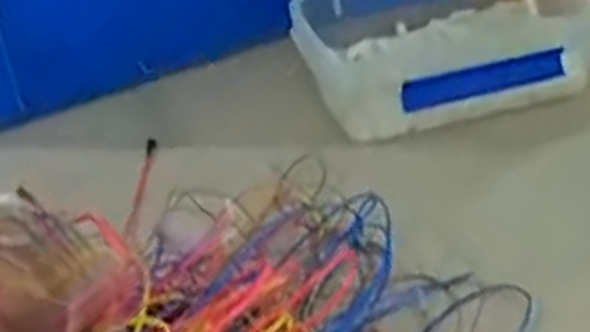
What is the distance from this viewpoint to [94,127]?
2.783 ft

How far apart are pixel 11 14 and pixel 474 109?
16.19 inches

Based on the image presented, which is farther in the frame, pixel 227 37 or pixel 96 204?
pixel 227 37

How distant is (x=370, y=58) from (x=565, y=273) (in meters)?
0.333

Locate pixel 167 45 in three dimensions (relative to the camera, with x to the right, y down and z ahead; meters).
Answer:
(-0.125, -0.121, 0.985)

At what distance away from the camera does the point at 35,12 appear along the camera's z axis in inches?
35.02

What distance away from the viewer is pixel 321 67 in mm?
848

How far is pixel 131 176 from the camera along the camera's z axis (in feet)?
2.815

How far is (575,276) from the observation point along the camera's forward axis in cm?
63.8

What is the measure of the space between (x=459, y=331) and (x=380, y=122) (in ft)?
0.829

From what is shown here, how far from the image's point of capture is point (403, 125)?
0.823 metres

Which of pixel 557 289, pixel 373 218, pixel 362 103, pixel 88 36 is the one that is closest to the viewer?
pixel 557 289

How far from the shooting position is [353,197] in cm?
71.2

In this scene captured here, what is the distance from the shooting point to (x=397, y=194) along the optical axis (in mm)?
715

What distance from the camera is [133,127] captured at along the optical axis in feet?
2.814

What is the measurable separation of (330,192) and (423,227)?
3.38 inches

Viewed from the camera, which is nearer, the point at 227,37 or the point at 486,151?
the point at 486,151

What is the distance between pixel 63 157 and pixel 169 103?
100mm

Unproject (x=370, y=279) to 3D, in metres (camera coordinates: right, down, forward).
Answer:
(0.054, 0.081, 0.692)

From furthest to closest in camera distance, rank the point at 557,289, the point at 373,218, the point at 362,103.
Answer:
the point at 362,103
the point at 373,218
the point at 557,289

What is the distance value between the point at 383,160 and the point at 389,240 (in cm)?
7.7

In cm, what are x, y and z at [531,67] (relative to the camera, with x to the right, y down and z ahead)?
(19.7, -8.2, 79.0)

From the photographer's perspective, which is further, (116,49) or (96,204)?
(116,49)
